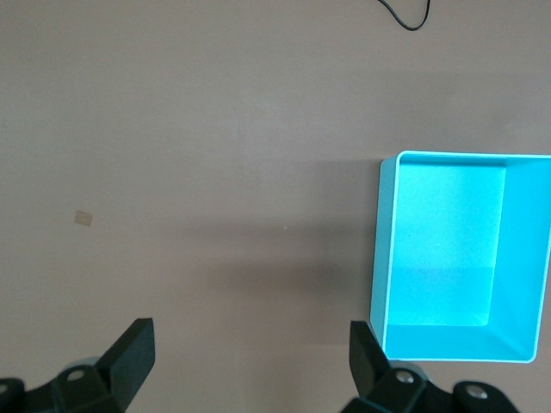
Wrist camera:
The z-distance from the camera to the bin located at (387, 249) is 50 centimeters.
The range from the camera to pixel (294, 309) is 60 centimeters.
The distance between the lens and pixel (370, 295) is 60 centimeters.
